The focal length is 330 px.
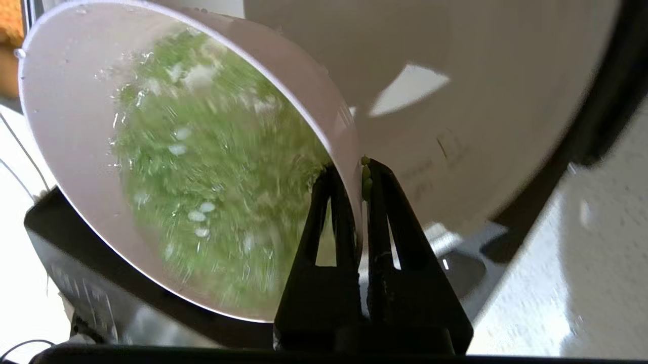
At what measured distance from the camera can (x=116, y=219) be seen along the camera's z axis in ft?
0.550

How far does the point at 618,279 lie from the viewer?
259 mm

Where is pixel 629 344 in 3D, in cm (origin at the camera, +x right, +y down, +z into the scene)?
(25.0, 13.3, 27.1)

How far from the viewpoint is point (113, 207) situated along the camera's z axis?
0.548 ft

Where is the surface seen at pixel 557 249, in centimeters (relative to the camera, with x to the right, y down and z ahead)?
(18.9, 5.4, 26.9)

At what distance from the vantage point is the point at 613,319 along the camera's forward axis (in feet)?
0.883

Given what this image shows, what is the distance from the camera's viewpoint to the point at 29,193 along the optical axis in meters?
0.481

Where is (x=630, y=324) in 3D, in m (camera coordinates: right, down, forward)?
(0.246, 0.114, 0.266)

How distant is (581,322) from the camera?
279mm

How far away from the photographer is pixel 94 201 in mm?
164

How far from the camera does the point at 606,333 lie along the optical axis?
0.900 feet

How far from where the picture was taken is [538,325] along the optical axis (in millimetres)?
292
